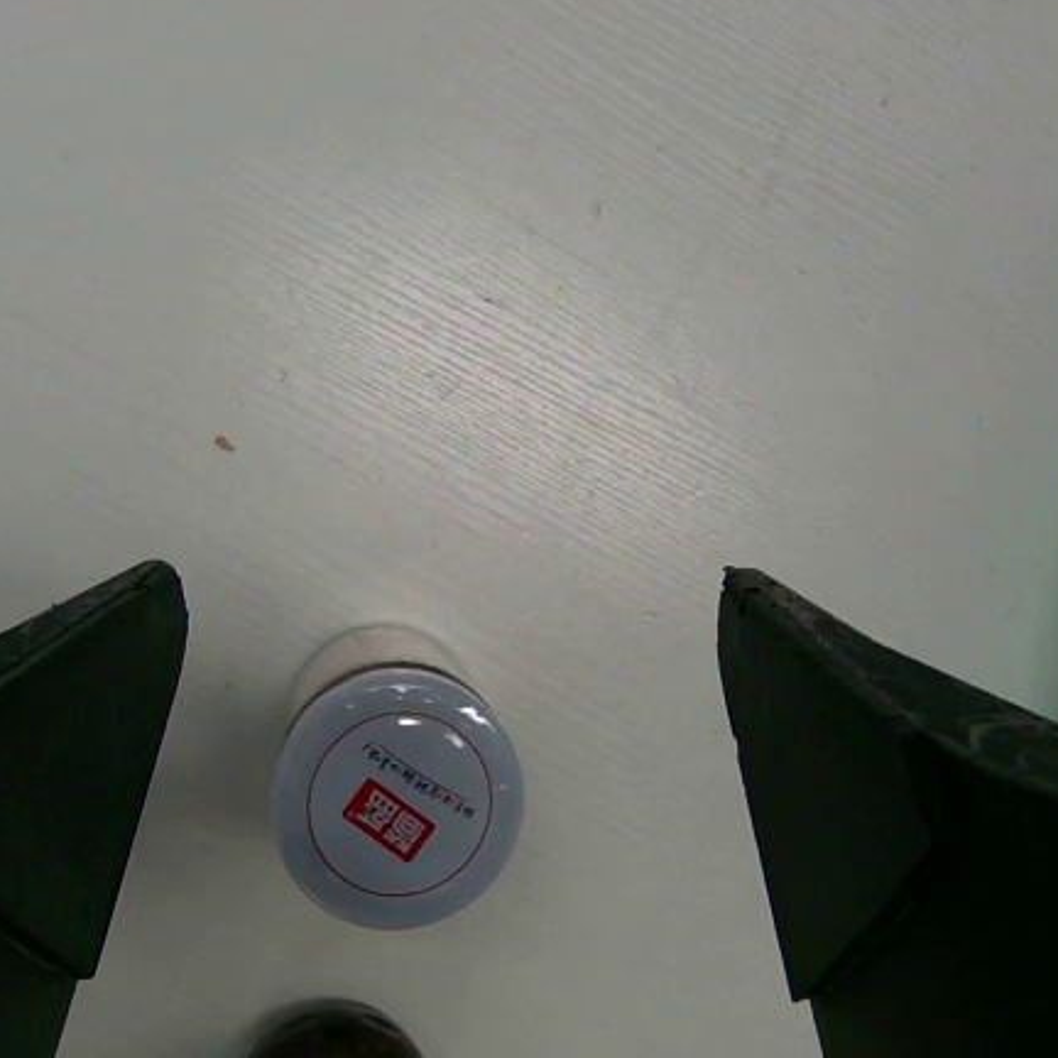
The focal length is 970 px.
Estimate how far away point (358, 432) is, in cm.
32.5
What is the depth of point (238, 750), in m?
0.316
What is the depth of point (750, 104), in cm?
35.0
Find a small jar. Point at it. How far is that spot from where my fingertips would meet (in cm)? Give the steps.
Where the fingertips would meet: at (446, 587), depth ≈ 14.9 cm
Small jar: at (397, 770), depth ≈ 22.9 cm
Forward = object depth - fingertip depth = 22.9 - 14.9 = 8.0 cm
Right of the fingertips ≈ -1.5 cm
Down from the fingertips ≈ 5.3 cm
Total distance = √(forward² + right² + down²) = √(8.0² + (-1.5)² + 5.3²) = 9.7 cm
